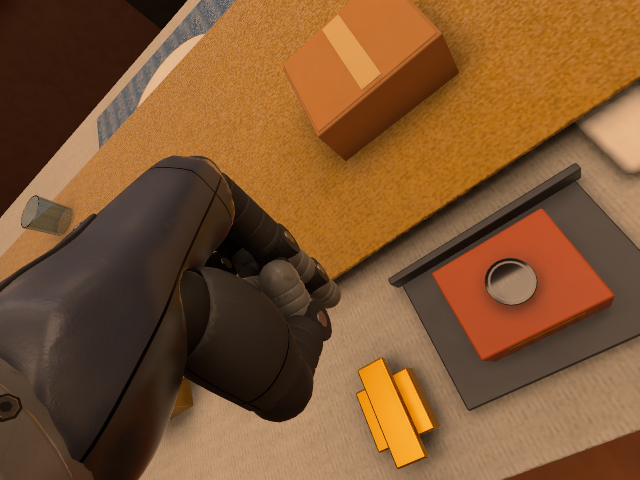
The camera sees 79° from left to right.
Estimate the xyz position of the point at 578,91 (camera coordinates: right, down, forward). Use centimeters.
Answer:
(22.2, -12.7, 33.5)

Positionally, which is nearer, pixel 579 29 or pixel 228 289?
pixel 228 289

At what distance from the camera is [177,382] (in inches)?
3.37

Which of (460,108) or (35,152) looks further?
(35,152)

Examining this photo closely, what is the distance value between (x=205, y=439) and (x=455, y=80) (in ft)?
1.690

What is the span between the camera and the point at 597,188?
334mm

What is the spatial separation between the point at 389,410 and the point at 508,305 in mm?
144

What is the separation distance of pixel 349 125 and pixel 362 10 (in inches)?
4.96

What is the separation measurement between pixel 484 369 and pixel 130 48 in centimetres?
198.3

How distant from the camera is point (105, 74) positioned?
5.923ft

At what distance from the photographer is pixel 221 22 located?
69.6cm

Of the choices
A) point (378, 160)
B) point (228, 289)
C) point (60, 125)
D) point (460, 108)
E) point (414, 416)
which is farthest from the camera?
point (60, 125)

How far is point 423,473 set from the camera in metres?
0.348

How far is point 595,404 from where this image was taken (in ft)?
0.973

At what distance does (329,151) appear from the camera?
0.473m

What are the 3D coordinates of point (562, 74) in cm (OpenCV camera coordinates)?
(21.5, -14.7, 34.6)

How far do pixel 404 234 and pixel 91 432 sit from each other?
0.382 metres

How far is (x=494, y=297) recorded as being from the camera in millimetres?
295

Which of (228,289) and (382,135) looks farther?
(382,135)

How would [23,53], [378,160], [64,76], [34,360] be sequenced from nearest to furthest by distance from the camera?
[34,360]
[378,160]
[23,53]
[64,76]

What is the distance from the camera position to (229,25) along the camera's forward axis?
678mm

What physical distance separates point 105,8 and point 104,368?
1.994 metres

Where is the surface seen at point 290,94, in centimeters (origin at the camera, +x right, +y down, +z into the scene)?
(-4.1, -20.1, 54.1)
